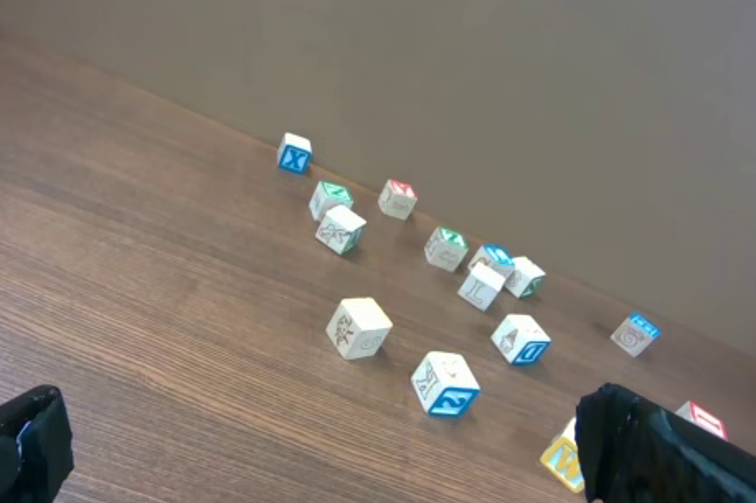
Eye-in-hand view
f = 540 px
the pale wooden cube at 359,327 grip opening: 3.9 centimetres
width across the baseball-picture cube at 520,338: 4.3 centimetres
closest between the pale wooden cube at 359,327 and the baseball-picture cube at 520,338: The pale wooden cube
